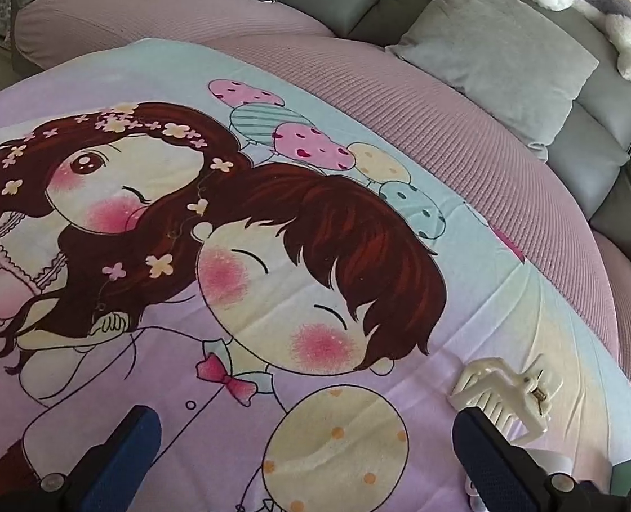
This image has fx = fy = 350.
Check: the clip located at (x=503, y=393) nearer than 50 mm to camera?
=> Nope
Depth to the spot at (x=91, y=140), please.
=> 174 mm
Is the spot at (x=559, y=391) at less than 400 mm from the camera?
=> Yep
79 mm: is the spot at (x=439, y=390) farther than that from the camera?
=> Yep
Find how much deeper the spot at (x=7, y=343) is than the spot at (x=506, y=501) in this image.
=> 34 mm
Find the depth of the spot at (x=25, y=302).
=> 109 mm
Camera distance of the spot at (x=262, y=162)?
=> 212 mm
